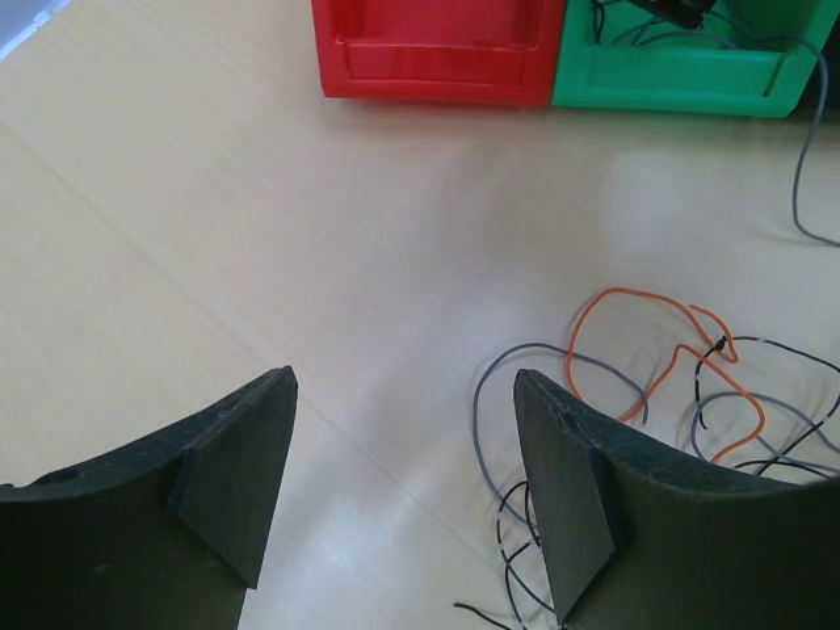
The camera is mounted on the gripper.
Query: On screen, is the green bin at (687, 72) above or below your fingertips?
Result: above
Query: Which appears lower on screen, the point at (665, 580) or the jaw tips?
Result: the point at (665, 580)
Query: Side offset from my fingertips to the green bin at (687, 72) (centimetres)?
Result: right: 13.6
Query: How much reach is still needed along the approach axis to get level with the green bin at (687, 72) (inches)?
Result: 6.7
